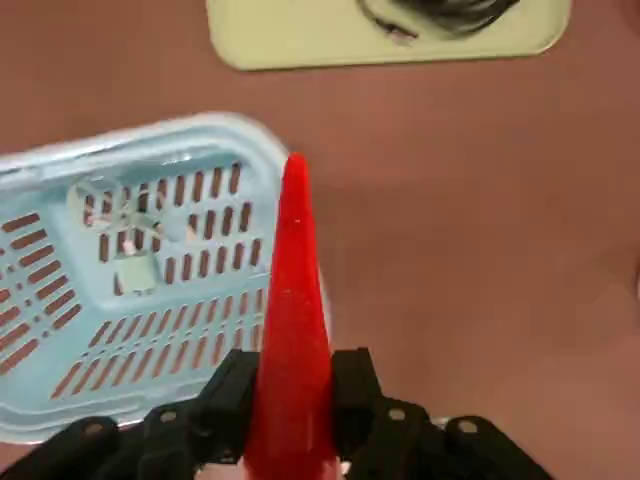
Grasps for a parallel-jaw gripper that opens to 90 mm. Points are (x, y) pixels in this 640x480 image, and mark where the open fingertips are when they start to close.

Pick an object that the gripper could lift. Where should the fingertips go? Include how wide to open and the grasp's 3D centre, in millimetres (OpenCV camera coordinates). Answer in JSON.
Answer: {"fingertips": [[111, 266], [168, 262]], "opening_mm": 69, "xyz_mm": [-222, 25, 467]}

